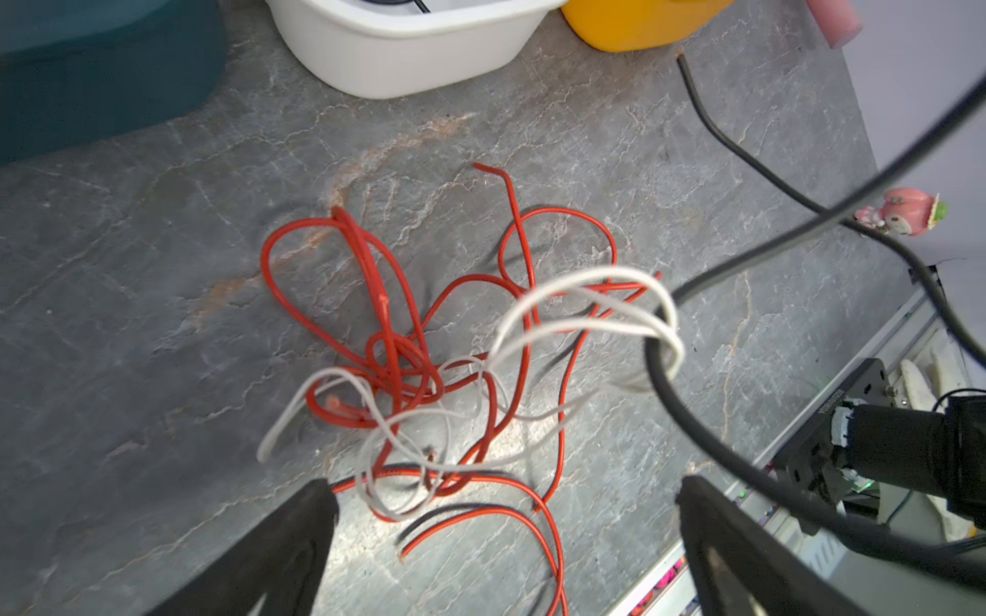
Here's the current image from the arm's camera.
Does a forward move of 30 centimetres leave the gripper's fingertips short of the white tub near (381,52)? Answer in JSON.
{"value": false}

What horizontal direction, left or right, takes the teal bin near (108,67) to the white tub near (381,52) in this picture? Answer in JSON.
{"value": "right"}

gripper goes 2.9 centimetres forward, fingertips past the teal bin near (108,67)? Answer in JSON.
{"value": false}

